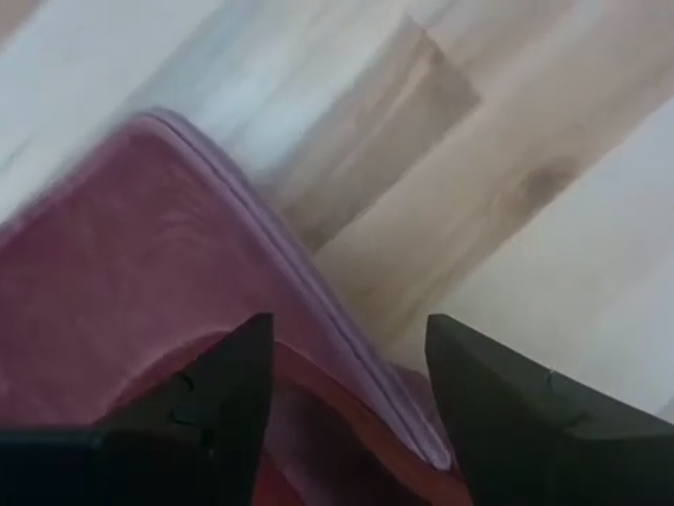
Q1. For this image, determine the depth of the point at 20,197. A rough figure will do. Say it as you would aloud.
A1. one hundred sixty millimetres

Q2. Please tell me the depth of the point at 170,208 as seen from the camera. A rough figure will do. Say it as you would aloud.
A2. one hundred fifty-nine millimetres

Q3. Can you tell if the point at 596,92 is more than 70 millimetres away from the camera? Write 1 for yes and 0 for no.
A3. 1

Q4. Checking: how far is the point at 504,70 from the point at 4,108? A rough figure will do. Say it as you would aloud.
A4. one hundred eighty millimetres

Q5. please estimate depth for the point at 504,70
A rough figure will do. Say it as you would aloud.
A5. one hundred sixty-four millimetres

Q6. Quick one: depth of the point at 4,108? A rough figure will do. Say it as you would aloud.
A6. one hundred fifty-seven millimetres

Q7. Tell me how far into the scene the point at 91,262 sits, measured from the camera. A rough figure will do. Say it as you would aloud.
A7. one hundred fifty-eight millimetres

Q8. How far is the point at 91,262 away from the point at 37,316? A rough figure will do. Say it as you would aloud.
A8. twenty-nine millimetres

